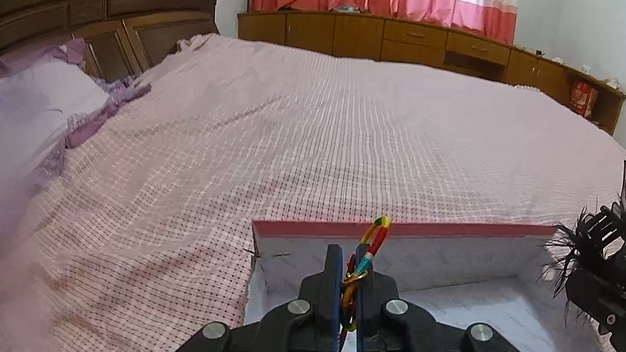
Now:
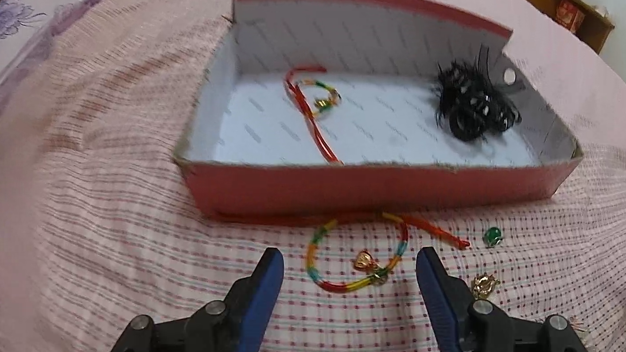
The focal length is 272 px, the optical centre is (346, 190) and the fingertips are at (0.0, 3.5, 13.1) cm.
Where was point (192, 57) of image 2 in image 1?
[213, 257]
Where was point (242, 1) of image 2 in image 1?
[266, 238]
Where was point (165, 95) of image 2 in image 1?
[188, 311]
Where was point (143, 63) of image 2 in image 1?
[160, 262]
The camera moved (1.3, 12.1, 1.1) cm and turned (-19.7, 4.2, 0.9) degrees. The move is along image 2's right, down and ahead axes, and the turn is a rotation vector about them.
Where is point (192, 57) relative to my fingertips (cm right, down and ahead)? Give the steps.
In image 1: (213, 257)
Lens distortion: too large to triangulate
Depth: about 21.6 cm
Right of the camera: about -15.3 cm
Down from the camera: about -13.3 cm
From the fingertips = (right, down, depth) - fingertips = (-15.3, -13.3, 21.6) - (0.0, 3.5, 13.1) = (-15.3, -16.8, 8.5) cm
Between the fingers? no
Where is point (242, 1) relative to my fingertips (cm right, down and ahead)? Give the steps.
In image 1: (266, 238)
Lens distortion: too large to triangulate
Depth: about 16.9 cm
Right of the camera: about -8.4 cm
Down from the camera: about -15.3 cm
From the fingertips = (right, down, depth) - fingertips = (-8.4, -15.3, 16.9) - (0.0, 3.5, 13.1) = (-8.4, -18.8, 3.8) cm
Between the fingers? no
